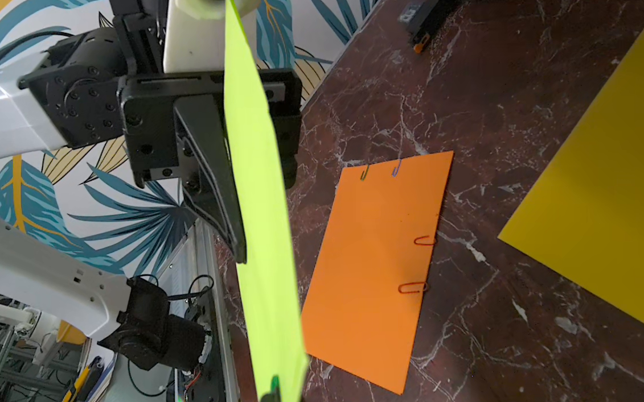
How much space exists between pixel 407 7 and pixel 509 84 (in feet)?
0.68

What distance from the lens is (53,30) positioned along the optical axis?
0.55 meters

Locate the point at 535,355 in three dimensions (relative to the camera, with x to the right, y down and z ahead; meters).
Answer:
(0.136, 0.093, 0.268)

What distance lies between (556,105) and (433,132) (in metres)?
0.11

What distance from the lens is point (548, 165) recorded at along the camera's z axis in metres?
0.31

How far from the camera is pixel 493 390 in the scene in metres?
0.28

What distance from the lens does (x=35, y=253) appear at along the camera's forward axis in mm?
386

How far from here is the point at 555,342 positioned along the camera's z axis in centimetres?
26.3

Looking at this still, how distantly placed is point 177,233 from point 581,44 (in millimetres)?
738

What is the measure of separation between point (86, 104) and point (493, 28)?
1.286 ft

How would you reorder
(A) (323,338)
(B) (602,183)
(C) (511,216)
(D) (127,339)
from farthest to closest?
(D) (127,339), (A) (323,338), (C) (511,216), (B) (602,183)

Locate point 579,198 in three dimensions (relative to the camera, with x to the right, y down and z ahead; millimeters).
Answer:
(176, -2, 288)

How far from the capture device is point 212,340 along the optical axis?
1.770 ft

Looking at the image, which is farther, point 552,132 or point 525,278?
point 552,132

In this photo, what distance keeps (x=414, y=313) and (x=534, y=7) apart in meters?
0.29

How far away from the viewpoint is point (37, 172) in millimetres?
642

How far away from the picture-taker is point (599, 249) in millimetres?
267

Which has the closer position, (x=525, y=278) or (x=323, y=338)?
(x=525, y=278)

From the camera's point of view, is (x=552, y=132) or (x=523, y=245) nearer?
(x=523, y=245)

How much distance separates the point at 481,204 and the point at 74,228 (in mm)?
739

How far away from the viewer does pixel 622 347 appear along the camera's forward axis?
240 millimetres

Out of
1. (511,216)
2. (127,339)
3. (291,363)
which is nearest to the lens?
(291,363)

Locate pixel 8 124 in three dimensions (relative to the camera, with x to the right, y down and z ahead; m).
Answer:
(-0.231, -0.053, 0.256)
